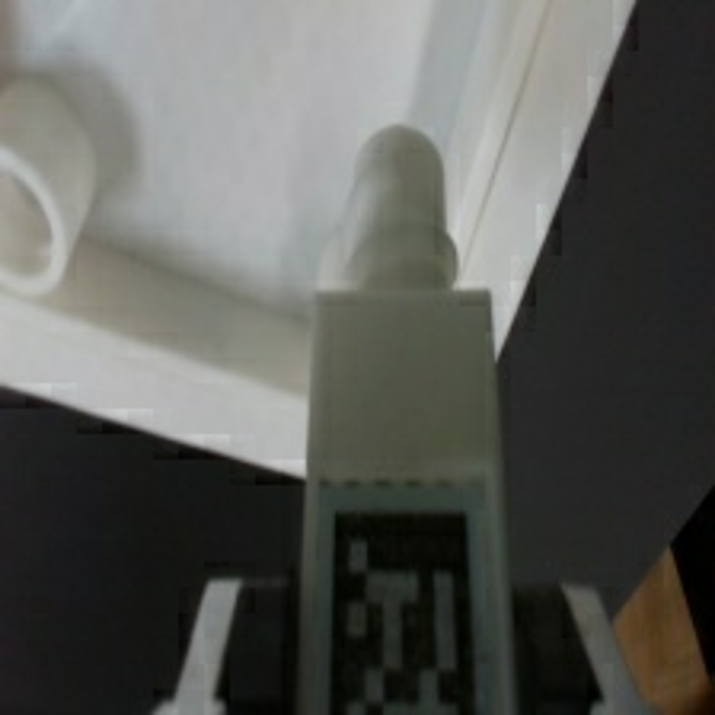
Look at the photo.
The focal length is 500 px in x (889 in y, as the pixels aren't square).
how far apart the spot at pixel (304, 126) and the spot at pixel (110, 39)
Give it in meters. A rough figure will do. 0.06 meters
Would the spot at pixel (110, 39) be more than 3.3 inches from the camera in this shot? yep
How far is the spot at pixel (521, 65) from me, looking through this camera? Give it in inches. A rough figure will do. 6 inches
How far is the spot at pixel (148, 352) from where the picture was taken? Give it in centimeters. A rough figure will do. 18 centimeters
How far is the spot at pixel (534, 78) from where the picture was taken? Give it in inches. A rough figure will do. 6 inches
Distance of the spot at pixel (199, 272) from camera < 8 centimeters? nope
